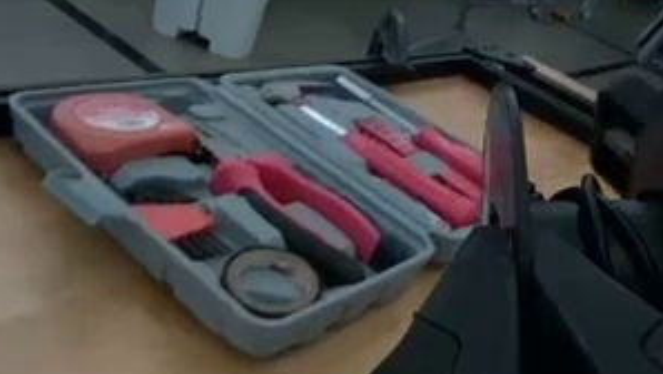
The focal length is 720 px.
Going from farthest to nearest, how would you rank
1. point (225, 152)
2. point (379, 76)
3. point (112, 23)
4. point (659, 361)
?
point (112, 23) > point (379, 76) > point (225, 152) > point (659, 361)

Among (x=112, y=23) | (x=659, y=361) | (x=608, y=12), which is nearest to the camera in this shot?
(x=659, y=361)

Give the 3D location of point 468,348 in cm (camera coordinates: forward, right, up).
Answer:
(6.8, 1.3, -1.5)

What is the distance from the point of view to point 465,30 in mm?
3412

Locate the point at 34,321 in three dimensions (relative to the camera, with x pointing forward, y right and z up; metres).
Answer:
(0.298, -0.110, -0.050)

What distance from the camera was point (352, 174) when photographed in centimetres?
41.3

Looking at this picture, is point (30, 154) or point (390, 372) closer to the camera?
point (390, 372)

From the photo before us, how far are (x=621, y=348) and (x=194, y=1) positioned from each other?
2.680 metres

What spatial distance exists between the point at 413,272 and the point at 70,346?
0.499 feet

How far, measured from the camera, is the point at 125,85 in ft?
1.432

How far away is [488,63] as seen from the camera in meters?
0.708

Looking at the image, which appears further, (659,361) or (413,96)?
(413,96)

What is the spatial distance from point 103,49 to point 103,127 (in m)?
2.182

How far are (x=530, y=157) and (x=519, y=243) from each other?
0.502 meters

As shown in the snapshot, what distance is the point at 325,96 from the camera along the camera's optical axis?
1.675ft

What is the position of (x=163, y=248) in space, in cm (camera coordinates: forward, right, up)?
(31.4, -6.7, -2.5)

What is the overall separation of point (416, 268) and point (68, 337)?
15.3cm

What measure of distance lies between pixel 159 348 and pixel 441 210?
17.8 centimetres

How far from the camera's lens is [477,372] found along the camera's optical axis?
6.4 centimetres

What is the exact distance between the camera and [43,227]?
346mm

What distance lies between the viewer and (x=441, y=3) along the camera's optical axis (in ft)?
12.335

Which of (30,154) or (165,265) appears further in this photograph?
(30,154)

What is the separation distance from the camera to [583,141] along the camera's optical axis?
0.638 m
